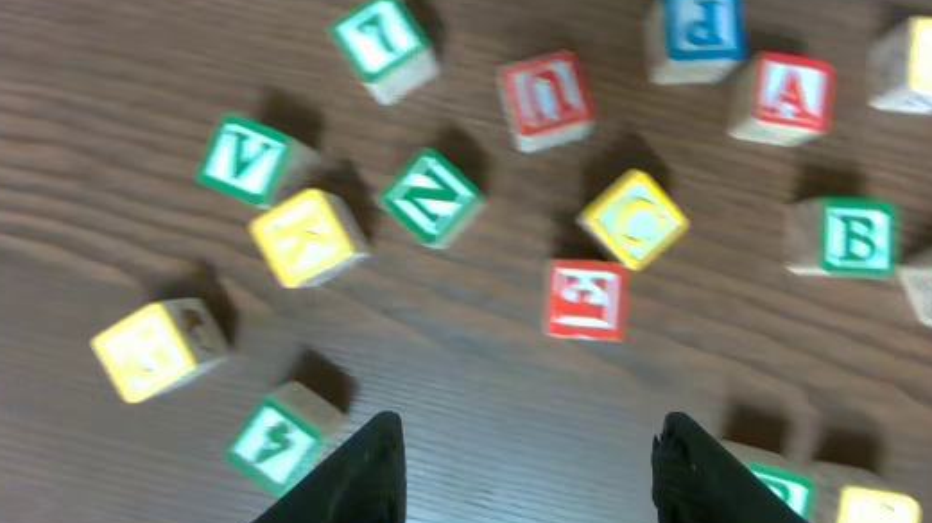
**Pick whichever is farther from the gripper's fingertips, the cube at column 165, row 344 or the red-edged block at column 586, row 282.
A) the red-edged block
B) the cube**
B

**In a straight line, is the wooden block at column 380, row 36 within 39 centimetres of where the gripper's fingertips are?
A) No
B) Yes**
B

